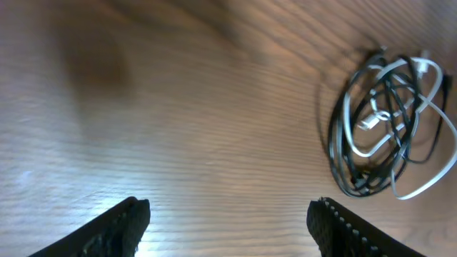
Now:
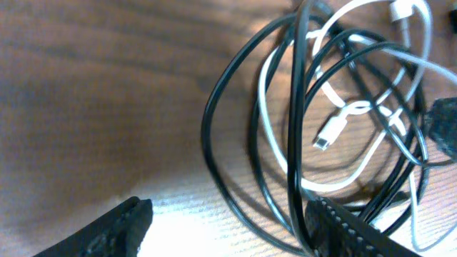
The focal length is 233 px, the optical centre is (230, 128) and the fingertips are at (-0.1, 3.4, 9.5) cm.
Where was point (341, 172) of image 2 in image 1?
[363, 150]
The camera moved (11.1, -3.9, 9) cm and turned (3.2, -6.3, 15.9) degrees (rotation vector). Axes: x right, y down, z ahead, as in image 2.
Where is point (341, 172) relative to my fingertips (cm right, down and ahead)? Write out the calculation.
Same point in image 1: (363, 150)
Lens distortion: small
With the camera's turn undone = (363, 150) rotated by (-3.2, 6.3, -15.9) degrees = (402, 121)
Shift in x = 402 − 341 = 61 px
Pixels from centre = 402 − 230 = 172 px
Depth = (focal length × move right − pixels from centre × move ahead) ÷ shift = (233 × 11.1 − 172 × 9) ÷ 61 = (2586.3 − 1548) ÷ 61 = 1038.3 ÷ 61 = 17.0 cm
Right of the camera = (x − centre x) × depth ÷ focal length = (341 − 230) × 17.0 ÷ 233 = 8.1 cm
Down from the camera = (y − centre y) × depth ÷ focal length = (172 − 128) × 17.0 ÷ 233 = 3.2 cm
From the fingertips = (right, down, depth) − fingertips = (8.1, 3.2, 17.0) − (-0.1, 3.4, 9.5) = (8.2, -0.2, 7.5) cm
Between the fingers? no
